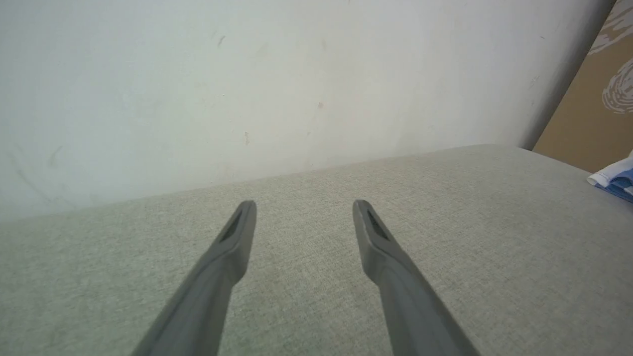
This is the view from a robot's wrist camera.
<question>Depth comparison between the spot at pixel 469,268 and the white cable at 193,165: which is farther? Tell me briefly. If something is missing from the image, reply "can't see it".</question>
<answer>can't see it</answer>
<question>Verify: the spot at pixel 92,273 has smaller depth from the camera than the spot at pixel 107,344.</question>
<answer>no</answer>
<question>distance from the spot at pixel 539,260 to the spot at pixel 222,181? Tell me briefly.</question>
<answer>Just about 38.0 centimetres.</answer>
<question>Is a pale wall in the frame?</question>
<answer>yes</answer>
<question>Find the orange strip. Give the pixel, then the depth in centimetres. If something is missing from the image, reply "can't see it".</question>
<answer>can't see it</answer>
